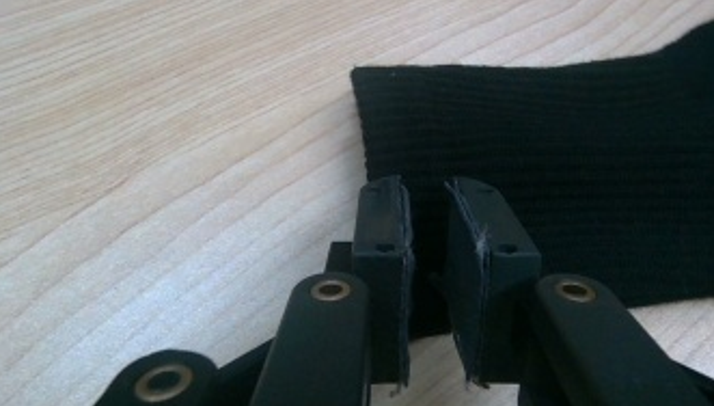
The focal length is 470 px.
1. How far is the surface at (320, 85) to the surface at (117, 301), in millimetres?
roughly 83 mm
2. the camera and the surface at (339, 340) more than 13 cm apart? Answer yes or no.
No.
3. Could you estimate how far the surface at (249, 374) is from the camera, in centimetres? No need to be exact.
It's about 7 cm away.
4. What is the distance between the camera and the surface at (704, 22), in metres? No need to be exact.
Roughly 0.16 m from the viewpoint.
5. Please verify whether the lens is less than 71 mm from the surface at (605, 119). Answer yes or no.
No.
